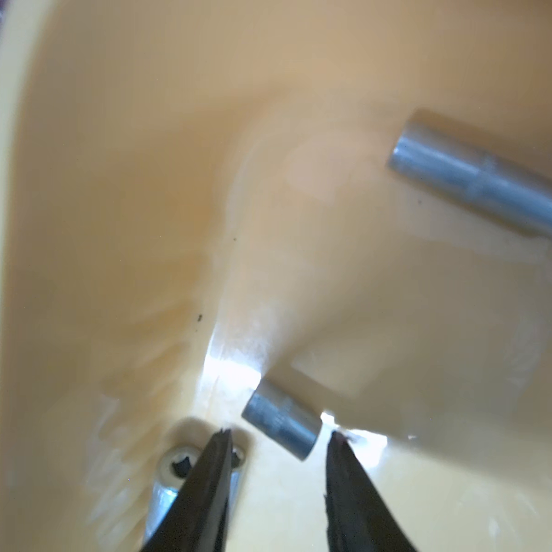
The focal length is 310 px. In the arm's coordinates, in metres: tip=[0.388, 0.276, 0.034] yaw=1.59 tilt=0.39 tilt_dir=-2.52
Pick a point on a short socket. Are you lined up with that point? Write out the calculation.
Short socket: pixel (279, 426)
Where the gripper would land: (283, 429)
Offset right in the picture: about -0.001 m
Offset up in the picture: about 0.001 m
Picture right, in the arm's axes = (cos(yaw), sin(yaw)) = (cos(1.59), sin(1.59)) = (-0.019, 1.000)
Picture up, in the arm's axes = (-sin(yaw), cos(yaw)) = (-1.000, -0.019)
Move = offset right * picture right + offset up * picture up = -0.001 * (-0.019, 1.000) + 0.001 * (-1.000, -0.019) = (-0.001, -0.001) m
Target = tip + move = (0.388, 0.276) + (-0.001, -0.001) = (0.387, 0.275) m
Distance to move = sqrt((-0.001)^2 + (-0.001)^2) = 0.001 m
Lined up (within 0.02 m)? 0.001 < 0.02, so yes
